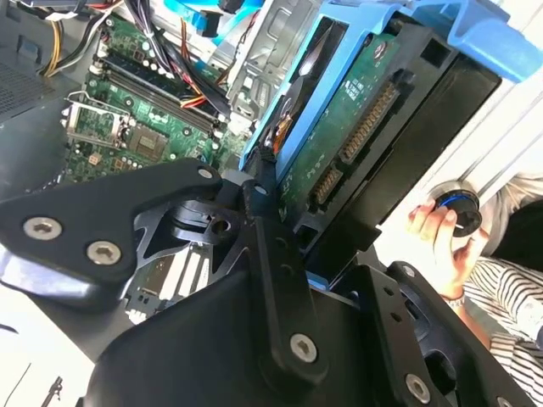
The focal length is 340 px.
- Not the pixel distance, the real one: how far is point <74, 142> from point <295, 102>?
- 38.0cm
- Quick one: depth of point <531, 208>?
- 69.2cm
- Distance from point <199, 19> to point <320, 298>?
- 17.9cm
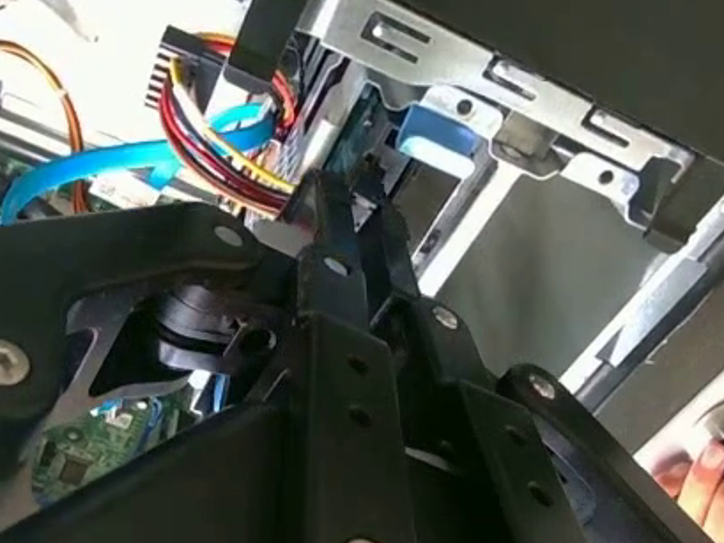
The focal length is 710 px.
- Not the pixel distance, the real one: how far is point <294, 2> from point <531, 414>?
- 8.0cm
- Quick one: depth of point <330, 451>?
- 7.5cm
- Distance from point <314, 85> to point <273, 308>?
- 10.8cm
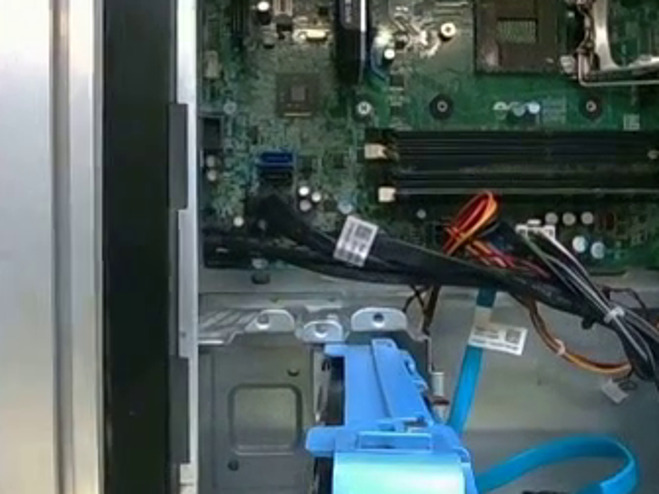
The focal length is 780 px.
- Not the pixel distance, the real one: how far is point <34, 81> from point <599, 216>?
- 29.5cm
- Quick one: depth of point <426, 222>?
- 38.2cm
- Distance from point <122, 283> to point <426, 222>?
- 19.1cm
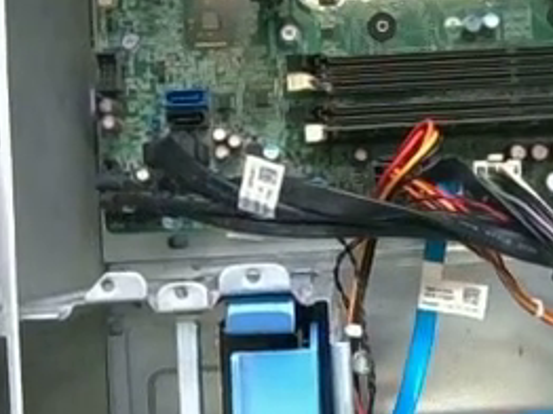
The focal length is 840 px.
- Not the pixel distance, the real one: how far is point <507, 298> from point <332, 197>?
- 12.4cm
- Quick one: depth of point <332, 197>?
- 27.1cm
- Distance from point <478, 115> to point <473, 178>?
- 4.7cm
